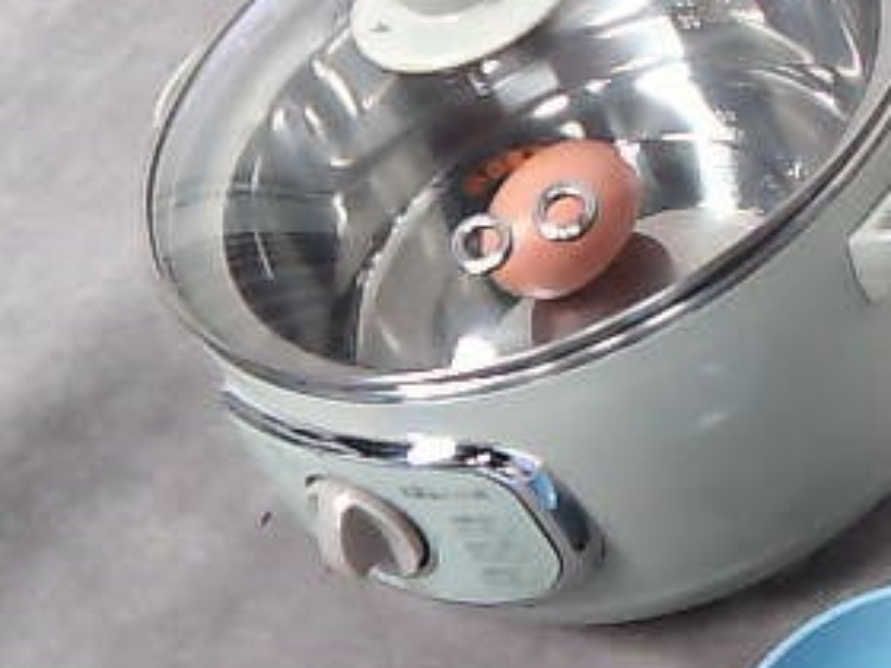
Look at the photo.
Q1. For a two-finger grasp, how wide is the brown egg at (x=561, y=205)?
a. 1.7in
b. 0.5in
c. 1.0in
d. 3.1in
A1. a

